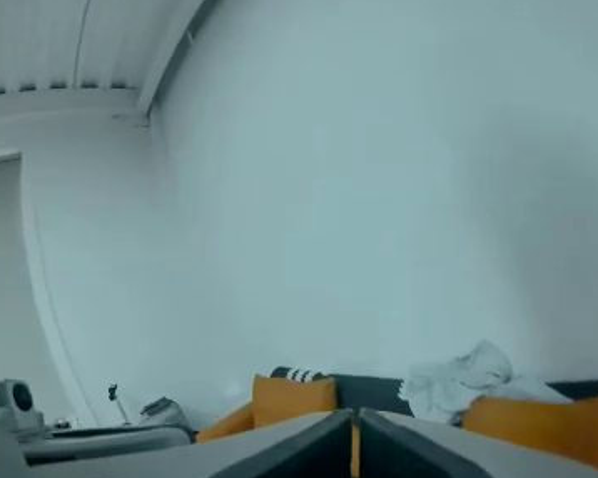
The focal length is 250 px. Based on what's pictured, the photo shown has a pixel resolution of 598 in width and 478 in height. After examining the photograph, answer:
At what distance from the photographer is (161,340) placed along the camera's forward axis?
162.5cm

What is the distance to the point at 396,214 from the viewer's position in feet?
2.153

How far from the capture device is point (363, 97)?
703 millimetres

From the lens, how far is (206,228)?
4.744ft

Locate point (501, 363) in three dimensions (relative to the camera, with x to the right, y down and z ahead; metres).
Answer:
(0.484, 0.292, 0.434)

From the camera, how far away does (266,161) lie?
1.023 m

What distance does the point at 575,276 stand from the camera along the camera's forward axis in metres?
0.335

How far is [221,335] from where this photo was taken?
1.500 metres

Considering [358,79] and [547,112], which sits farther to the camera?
[358,79]

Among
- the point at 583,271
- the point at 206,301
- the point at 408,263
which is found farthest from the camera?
the point at 206,301

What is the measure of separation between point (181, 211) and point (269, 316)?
1.030m

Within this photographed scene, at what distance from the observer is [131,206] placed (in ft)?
5.907

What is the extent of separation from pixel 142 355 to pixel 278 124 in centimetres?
164.6

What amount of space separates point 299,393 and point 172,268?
1.394m

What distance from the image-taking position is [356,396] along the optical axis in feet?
2.442

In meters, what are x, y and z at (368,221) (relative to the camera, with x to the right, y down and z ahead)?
(0.200, -0.055, 0.722)

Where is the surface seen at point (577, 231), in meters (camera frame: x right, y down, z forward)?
(0.565, -0.045, 0.334)

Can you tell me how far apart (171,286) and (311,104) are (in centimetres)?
155.2

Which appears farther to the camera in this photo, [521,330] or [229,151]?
[229,151]

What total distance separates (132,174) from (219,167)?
3.525 ft

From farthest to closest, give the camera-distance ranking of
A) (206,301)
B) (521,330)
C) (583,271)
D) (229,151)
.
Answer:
1. (206,301)
2. (229,151)
3. (521,330)
4. (583,271)

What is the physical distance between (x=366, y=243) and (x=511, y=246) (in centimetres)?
39.7

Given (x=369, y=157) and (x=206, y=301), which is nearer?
(x=369, y=157)
